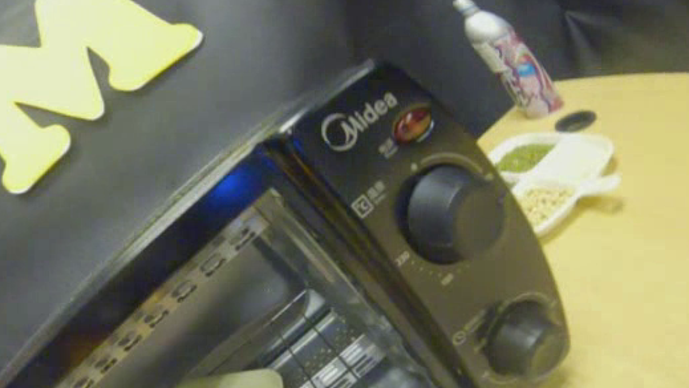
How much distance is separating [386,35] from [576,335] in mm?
567

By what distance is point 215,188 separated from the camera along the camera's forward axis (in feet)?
0.427

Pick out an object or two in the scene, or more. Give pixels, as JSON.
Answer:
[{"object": "black electric oven", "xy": [319, 253]}]

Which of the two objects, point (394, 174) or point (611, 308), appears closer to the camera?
point (394, 174)

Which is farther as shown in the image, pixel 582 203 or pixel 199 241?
pixel 582 203

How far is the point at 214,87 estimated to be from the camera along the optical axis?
1.801ft

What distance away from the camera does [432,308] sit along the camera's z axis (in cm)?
15.2

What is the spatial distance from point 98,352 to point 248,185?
87 millimetres

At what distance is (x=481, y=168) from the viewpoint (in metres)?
0.159

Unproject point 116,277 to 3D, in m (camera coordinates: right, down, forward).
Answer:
(-0.073, 0.028, 0.122)

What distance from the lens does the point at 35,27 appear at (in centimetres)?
46.6

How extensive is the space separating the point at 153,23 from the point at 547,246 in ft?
1.851

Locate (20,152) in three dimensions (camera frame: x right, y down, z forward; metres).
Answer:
(-0.411, -0.093, 0.450)

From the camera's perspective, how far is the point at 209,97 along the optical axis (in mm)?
546

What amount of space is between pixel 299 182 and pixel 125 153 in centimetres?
45.5

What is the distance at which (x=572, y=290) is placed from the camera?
257 millimetres

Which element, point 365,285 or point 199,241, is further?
point 365,285

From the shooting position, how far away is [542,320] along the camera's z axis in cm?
16.3
